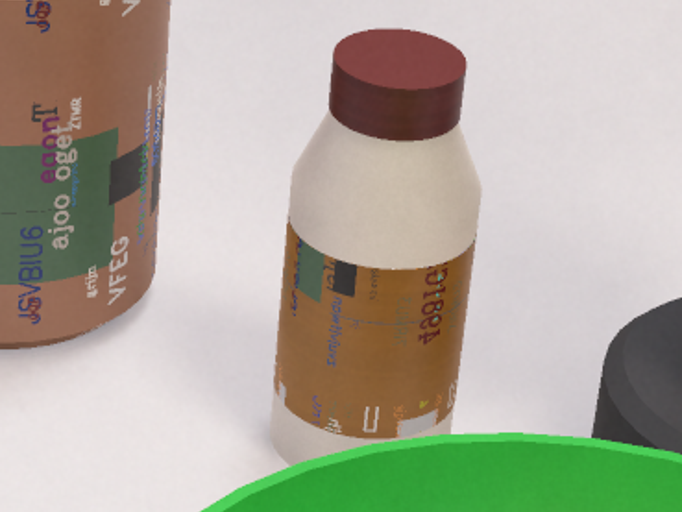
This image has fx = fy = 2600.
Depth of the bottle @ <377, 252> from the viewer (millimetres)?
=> roughly 586 millimetres
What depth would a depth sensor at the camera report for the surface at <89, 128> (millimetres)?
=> roughly 626 millimetres
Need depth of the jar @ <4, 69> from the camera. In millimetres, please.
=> roughly 610 millimetres
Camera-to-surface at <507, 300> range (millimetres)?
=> roughly 699 millimetres
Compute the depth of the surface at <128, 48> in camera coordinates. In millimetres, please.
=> roughly 624 millimetres
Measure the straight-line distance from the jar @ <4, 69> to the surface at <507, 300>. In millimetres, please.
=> roughly 162 millimetres
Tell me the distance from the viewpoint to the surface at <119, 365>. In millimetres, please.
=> roughly 656 millimetres
